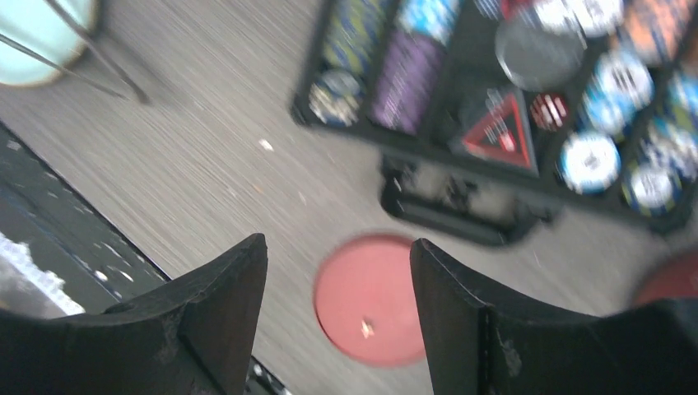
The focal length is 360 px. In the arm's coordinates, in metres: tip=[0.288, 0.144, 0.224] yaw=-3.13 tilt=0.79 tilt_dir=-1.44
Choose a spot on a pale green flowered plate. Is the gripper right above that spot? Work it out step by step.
Pale green flowered plate: at (32, 25)
Spot straight below the gripper: (367, 200)
Offset right in the image ≈ -0.347 m
Offset up in the image ≈ 0.182 m
Image right, in the arm's axes = (cos(yaw), sin(yaw)) = (cos(-3.13), sin(-3.13)) = (-1.000, -0.012)
Image up, in the arm's axes = (-sin(yaw), cos(yaw)) = (0.012, -1.000)
Move = offset right * image right + offset up * image up = -0.347 * (-1.000, -0.012) + 0.182 * (0.012, -1.000) = (0.349, -0.178) m
Goal = tip + move = (0.288, 0.144) + (0.349, -0.178) = (0.637, -0.034) m
Distance to move = sqrt(0.349^2 + (-0.178)^2) = 0.392 m
Lined up (within 0.02 m)? 0.392 >= 0.02, so no
